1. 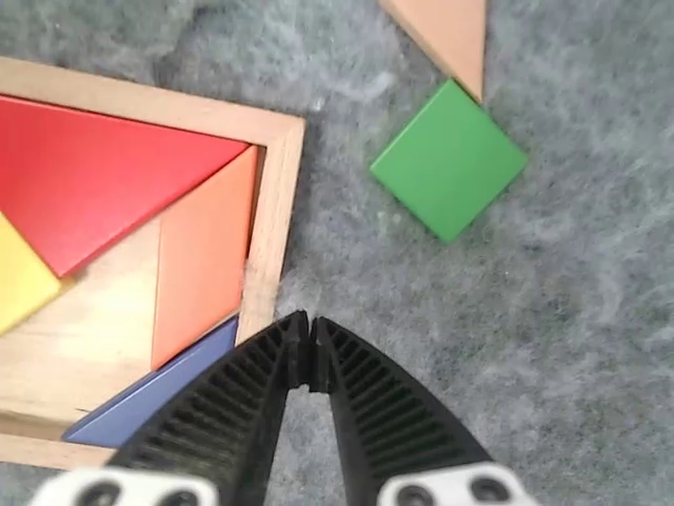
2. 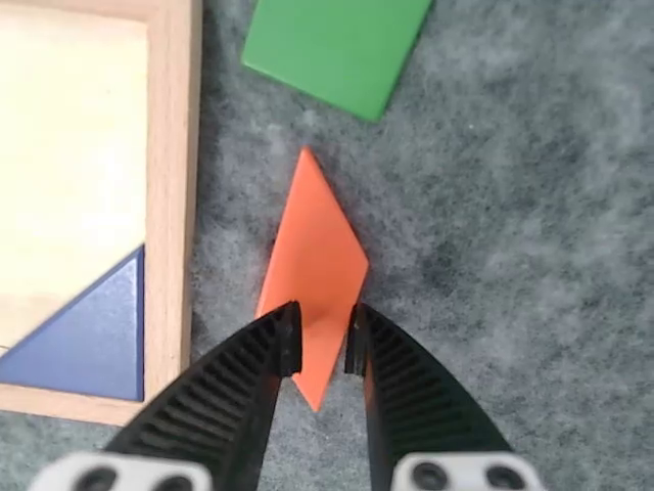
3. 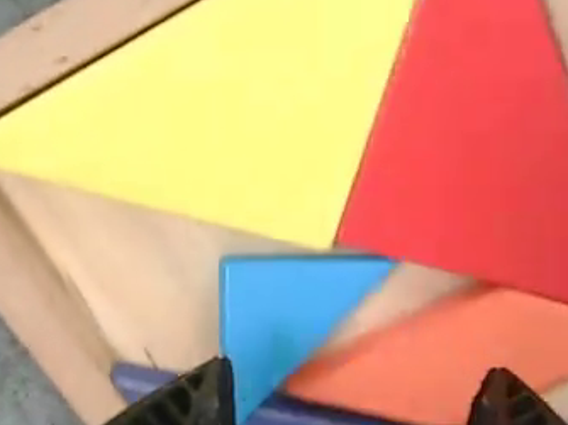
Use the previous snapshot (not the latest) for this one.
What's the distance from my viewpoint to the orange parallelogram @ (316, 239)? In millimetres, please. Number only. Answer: 125
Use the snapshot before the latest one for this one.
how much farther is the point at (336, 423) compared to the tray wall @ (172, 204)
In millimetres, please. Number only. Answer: 34
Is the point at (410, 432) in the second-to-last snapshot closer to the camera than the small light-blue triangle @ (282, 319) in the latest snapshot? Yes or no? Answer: Yes
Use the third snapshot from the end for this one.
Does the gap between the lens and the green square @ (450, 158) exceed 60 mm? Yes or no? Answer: Yes
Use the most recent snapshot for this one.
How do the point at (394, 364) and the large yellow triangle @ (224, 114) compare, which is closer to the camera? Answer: large yellow triangle @ (224, 114)
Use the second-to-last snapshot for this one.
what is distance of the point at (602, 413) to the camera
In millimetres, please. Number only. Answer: 148
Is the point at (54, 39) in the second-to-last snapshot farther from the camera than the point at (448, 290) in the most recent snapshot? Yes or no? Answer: No
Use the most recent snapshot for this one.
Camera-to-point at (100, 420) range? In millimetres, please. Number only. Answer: 155
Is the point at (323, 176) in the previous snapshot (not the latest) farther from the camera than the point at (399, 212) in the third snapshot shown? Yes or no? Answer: No
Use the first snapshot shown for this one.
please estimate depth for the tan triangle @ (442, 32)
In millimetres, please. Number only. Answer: 138
